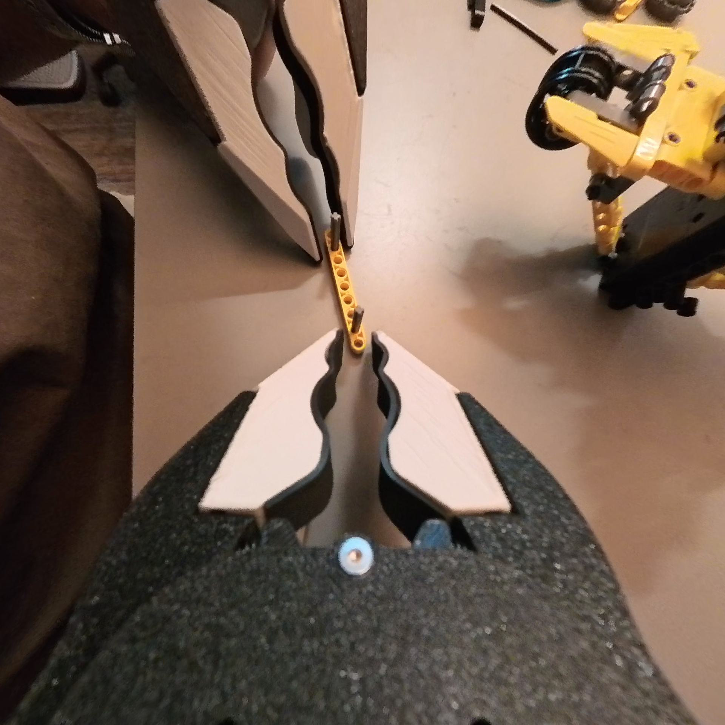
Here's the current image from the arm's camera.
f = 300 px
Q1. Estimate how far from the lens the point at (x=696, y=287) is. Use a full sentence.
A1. The point at (x=696, y=287) has a depth from the camera of 0.170 m.

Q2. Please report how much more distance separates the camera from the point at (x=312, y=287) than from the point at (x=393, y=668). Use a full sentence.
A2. Along the optical axis, the point at (x=312, y=287) is offset behind the point at (x=393, y=668) by 0.126 m.

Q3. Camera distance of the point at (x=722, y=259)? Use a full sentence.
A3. The depth of the point at (x=722, y=259) is 0.132 m.

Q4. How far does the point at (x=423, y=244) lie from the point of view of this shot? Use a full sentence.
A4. The photo places the point at (x=423, y=244) at a depth of 0.181 m.

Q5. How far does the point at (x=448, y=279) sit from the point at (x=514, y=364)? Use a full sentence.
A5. Measured point to point, the point at (x=514, y=364) and the point at (x=448, y=279) are 0.061 m apart.

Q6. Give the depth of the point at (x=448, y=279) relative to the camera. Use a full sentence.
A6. The point at (x=448, y=279) appears at a camera distance of 0.177 m.

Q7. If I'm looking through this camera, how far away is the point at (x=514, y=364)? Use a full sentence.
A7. Measured from the camera, the point at (x=514, y=364) is 0.168 m away.

